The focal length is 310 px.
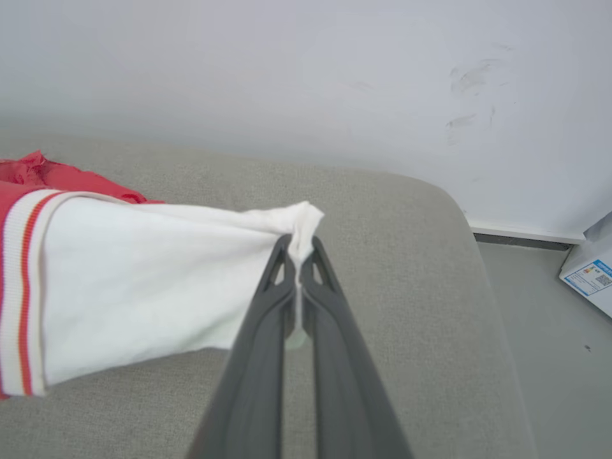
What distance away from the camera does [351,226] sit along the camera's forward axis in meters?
0.431

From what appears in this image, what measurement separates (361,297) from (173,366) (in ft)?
0.704

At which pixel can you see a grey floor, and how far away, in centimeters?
(558,356), 72.5 centimeters

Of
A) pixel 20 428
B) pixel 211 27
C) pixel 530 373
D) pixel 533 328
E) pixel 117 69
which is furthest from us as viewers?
pixel 533 328

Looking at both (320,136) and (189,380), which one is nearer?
(189,380)

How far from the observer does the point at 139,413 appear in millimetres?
274

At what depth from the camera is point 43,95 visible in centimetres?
58.5

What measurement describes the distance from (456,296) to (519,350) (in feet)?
1.590

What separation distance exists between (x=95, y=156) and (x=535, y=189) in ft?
2.941

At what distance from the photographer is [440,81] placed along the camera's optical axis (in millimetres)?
542

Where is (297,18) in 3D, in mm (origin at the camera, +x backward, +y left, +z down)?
(-472, 13, -327)

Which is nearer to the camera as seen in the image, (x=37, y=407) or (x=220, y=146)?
(x=37, y=407)

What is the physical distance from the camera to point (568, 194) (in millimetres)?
738

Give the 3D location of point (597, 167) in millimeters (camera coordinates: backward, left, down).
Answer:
(-668, -627, -134)

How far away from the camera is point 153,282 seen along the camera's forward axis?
13.2 centimetres

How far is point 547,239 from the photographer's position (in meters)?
0.861

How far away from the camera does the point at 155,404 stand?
27.9 cm

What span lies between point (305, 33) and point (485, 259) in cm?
73.2

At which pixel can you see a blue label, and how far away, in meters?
(594, 277), 0.756 meters
